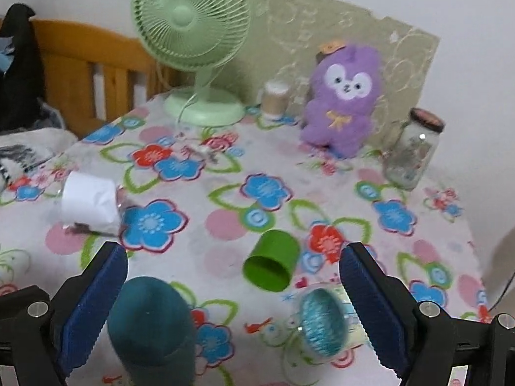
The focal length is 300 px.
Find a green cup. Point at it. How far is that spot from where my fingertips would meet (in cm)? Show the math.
Where the fingertips would meet: at (235, 247), depth ~ 12.9 cm
Green cup: at (274, 241), depth ~ 30.4 cm
Ahead = object depth - fingertip depth = 30.4 - 12.9 = 17.5 cm
Right of the fingertips ~ 4.2 cm
Down from the fingertips ~ 4.4 cm
Straight-line distance = sqrt(ahead**2 + right**2 + down**2) = sqrt(17.5**2 + 4.2**2 + 4.4**2) = 18.5 cm
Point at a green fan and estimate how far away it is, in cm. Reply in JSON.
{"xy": [189, 1], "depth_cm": 42.9}
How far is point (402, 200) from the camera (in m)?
0.48
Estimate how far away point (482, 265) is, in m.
0.65
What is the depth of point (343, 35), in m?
0.56
